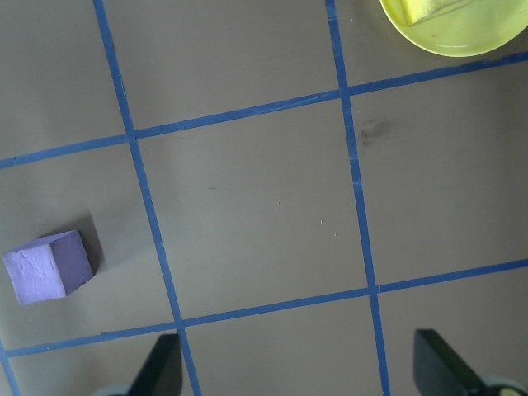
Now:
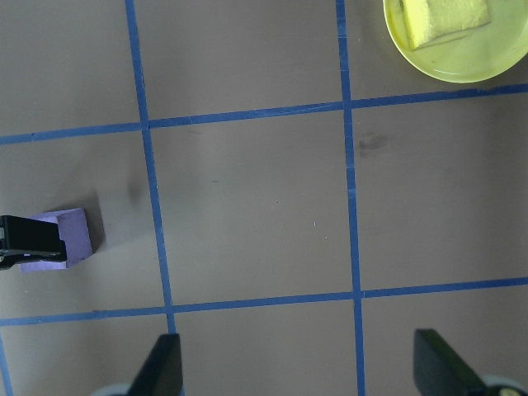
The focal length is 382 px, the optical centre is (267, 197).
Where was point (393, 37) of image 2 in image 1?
[388, 13]
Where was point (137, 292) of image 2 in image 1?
[144, 310]
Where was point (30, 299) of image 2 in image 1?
[35, 328]
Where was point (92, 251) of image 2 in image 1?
[93, 273]
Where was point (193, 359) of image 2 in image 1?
[209, 371]
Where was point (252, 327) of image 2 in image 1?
[267, 333]
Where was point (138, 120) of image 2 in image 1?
[123, 132]
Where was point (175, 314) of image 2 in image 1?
[186, 329]
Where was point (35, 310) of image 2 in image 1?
[41, 338]
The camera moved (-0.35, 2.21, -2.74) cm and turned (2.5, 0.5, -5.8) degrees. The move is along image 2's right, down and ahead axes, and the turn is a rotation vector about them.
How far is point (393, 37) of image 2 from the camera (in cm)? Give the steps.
Match in image 1: (388, 13)
Lens distortion: small
Without the rotation = (388, 13) rotated by (-2.5, -0.5, 5.8) degrees = (399, 46)
Parallax in y = 46 - 37 = 9 px, too small to triangulate
Estimated depth: about 42.0 cm
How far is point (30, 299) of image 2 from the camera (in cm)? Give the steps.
Match in image 1: (35, 328)
Lens distortion: small
Without the rotation = (35, 328) rotated by (-2.5, -0.5, 5.8) degrees = (14, 323)
Parallax in y = 323 - 299 = 24 px
Pixels from centre = 323 - 197 = 126 px
Depth = (focal length * move down - pixels from centre * move ahead) / parallax = (382 * 2.21 - 126 * (-2.74)) / 24 = (844.22 - (-345.24)) / 24 = 1189.46 / 24 = 49.6 cm
